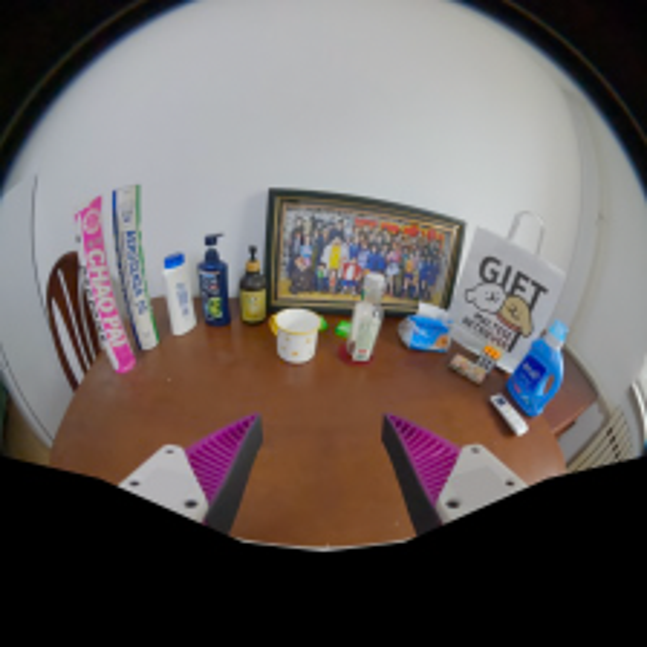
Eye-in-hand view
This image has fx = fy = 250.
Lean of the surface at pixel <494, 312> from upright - 3°
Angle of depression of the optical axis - 33°
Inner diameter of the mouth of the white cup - 8.7cm
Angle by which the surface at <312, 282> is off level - 81°
